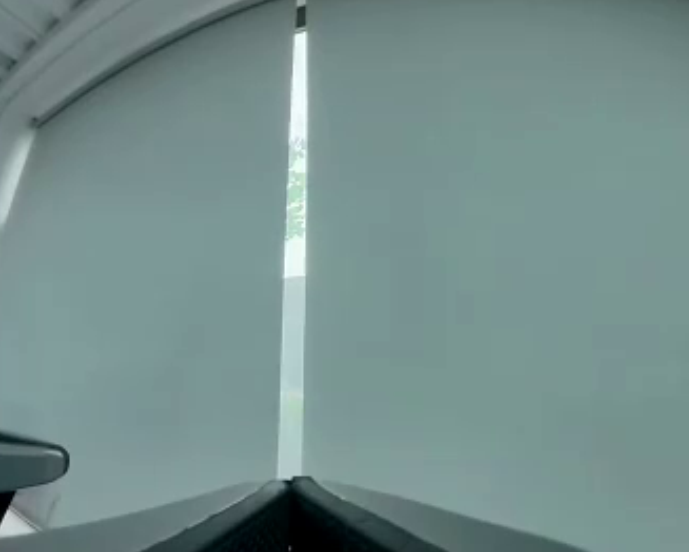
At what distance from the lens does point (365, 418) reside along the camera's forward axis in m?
0.588

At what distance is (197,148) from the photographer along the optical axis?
2.808ft

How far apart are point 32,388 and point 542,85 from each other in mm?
1806

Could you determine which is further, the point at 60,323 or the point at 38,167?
the point at 38,167

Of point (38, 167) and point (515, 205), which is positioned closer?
point (515, 205)

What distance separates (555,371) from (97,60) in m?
1.955

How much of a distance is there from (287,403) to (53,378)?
0.828 m

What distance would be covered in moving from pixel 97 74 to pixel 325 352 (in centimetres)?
161.8

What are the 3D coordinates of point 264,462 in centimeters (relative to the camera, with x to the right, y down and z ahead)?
(-16.1, 38.9, 58.0)

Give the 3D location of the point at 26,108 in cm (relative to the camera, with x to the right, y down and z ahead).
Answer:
(-165.9, -100.9, 116.3)

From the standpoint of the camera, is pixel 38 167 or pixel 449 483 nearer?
pixel 449 483

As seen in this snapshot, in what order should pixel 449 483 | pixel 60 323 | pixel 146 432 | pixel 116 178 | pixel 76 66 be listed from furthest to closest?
1. pixel 76 66
2. pixel 116 178
3. pixel 60 323
4. pixel 146 432
5. pixel 449 483

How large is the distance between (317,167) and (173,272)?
448 mm

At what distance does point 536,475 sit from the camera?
0.495 m

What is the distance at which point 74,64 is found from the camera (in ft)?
3.478

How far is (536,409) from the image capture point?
0.535m

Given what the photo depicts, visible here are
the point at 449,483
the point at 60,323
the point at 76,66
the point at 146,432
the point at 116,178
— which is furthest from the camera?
the point at 76,66

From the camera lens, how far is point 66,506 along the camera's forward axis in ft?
1.974

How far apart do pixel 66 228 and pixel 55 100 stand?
91.4 centimetres

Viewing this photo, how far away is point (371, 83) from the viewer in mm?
817

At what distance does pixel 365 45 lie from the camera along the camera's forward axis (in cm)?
86.4

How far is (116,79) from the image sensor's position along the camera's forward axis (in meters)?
1.101

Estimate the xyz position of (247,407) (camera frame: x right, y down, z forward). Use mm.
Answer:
(-204, 281, 620)
